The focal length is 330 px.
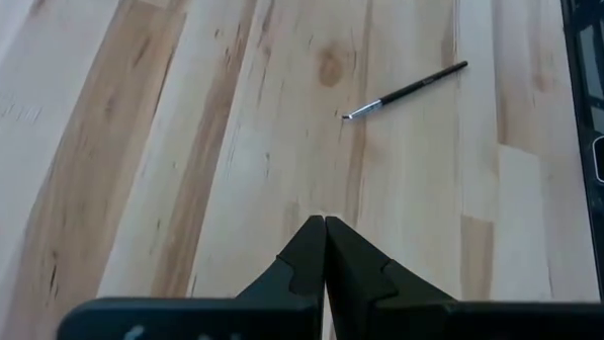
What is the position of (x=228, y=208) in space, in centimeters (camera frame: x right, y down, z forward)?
(-4.5, 2.4, 19.9)

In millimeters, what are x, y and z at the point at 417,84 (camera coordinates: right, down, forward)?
(94, -69, 268)

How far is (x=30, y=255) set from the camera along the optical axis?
16.4cm

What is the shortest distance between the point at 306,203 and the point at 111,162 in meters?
0.12

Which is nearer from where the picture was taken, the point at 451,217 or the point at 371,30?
the point at 451,217

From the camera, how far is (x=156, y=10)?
0.734 ft

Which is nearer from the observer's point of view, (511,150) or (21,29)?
(21,29)

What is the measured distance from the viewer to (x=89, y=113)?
0.631 feet

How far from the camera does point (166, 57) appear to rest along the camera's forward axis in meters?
0.22

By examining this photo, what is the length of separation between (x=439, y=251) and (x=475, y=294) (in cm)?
3.9

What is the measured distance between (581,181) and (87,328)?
37.5 centimetres

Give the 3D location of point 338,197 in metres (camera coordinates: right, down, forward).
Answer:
(0.025, 0.019, 0.221)

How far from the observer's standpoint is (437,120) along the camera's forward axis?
265 mm

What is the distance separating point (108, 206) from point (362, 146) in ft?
0.55

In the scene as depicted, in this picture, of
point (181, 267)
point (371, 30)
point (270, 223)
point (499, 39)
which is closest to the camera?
point (181, 267)

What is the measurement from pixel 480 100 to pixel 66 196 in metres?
0.31

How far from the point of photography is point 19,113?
18.2 centimetres

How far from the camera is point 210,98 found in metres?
0.22

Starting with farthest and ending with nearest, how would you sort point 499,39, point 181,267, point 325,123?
point 499,39 → point 325,123 → point 181,267

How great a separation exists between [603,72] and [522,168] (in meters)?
0.17

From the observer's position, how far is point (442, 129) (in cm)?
26.4

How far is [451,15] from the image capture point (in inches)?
12.08

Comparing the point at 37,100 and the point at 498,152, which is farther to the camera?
the point at 498,152
